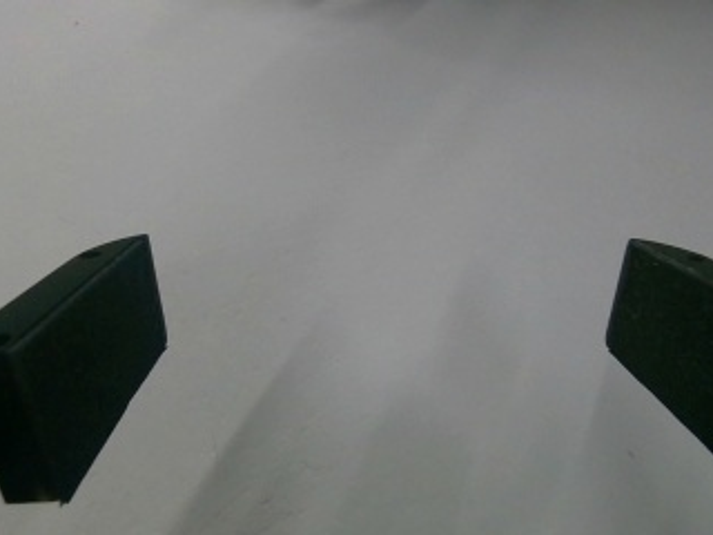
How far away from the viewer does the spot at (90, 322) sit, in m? Looks like 0.075 m.
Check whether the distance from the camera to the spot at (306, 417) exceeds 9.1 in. No.
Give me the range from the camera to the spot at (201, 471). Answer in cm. Looks like 12.2 cm.
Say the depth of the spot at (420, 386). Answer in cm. Roughly 13.3 cm from the viewpoint.
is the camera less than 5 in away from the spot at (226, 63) No.
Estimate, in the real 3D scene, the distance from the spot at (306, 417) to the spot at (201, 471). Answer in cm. Best guess: 2.9 cm.
